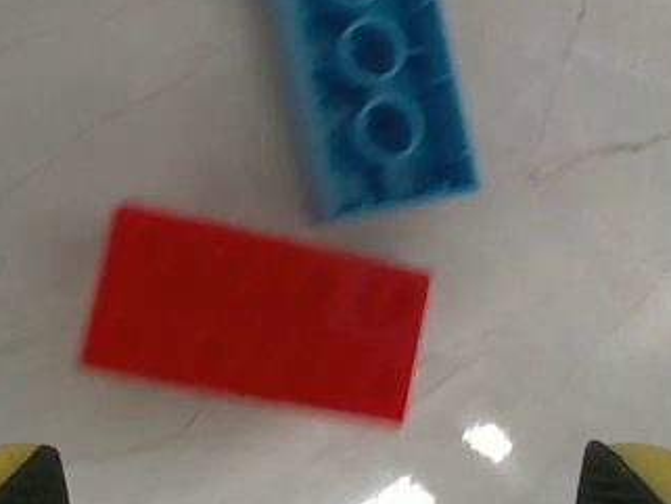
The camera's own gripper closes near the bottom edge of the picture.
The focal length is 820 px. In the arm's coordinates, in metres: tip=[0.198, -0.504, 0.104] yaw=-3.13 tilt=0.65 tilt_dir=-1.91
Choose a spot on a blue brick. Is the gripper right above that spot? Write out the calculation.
Blue brick: at (381, 128)
Where the gripper would land: (221, 404)
Error right in the image ≈ 0.029 m
Error up in the image ≈ 0.056 m
Image right, in the arm's axes = (cos(yaw), sin(yaw)) = (cos(-3.13), sin(-3.13)) = (-1.000, -0.012)
Image up, in the arm's axes = (-sin(yaw), cos(yaw)) = (0.012, -1.000)
Move = error right × image right + error up × image up = 0.029 × (-1.000, -0.012) + 0.056 × (0.012, -1.000) = (-0.028, -0.056) m
Target = tip + move = (0.198, -0.504) + (-0.028, -0.056) = (0.170, -0.560) m
Distance to move = √((-0.028)² + (-0.056)²) = 0.063 m
Lined up (within 0.02 m)? 0.063 ≥ 0.02, so no
